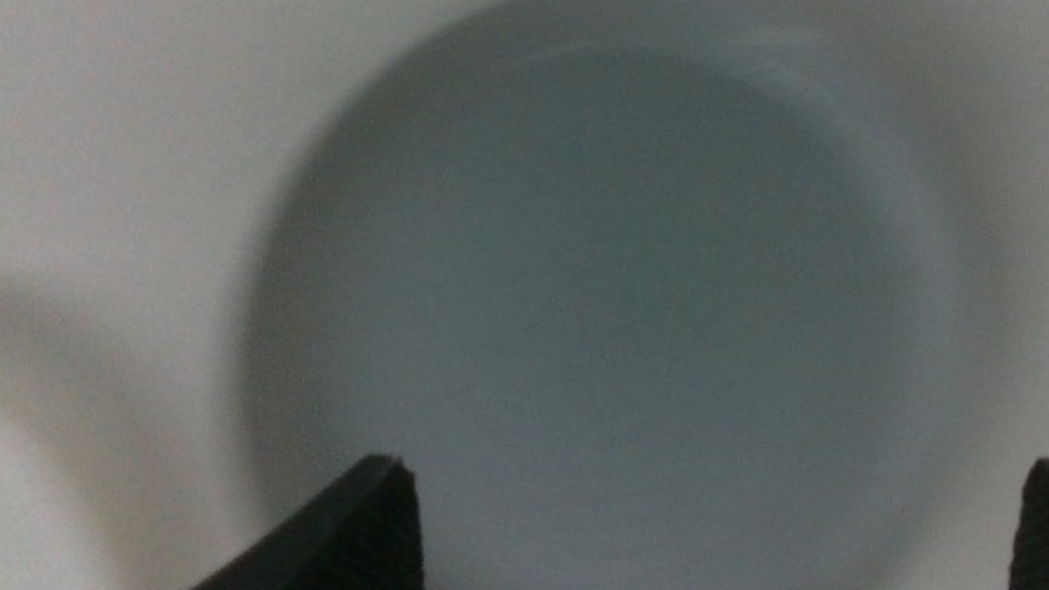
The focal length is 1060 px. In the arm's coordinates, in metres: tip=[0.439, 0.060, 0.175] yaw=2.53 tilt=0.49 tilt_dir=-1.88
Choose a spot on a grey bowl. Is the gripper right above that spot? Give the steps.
Grey bowl: pixel (607, 310)
Where the gripper would land: (779, 435)
Gap right in the picture ≈ -0.047 m
Gap up in the picture ≈ 0.033 m
Picture right, in the arm's axes = (cos(yaw), sin(yaw)) = (cos(2.53), sin(2.53)) = (-0.819, 0.574)
Picture up, in the arm's axes = (-sin(yaw), cos(yaw)) = (-0.574, -0.819)
Move = gap right × picture right + gap up × picture up = -0.047 × (-0.819, 0.574) + 0.033 × (-0.574, -0.819) = (0.020, -0.054) m
Target = tip + move = (0.439, 0.060) + (0.020, -0.054) = (0.459, 0.006) m
Distance to move = √(0.020² + (-0.054)²) = 0.058 m
Lined up (within 0.02 m)? 0.058 ≥ 0.02, so no
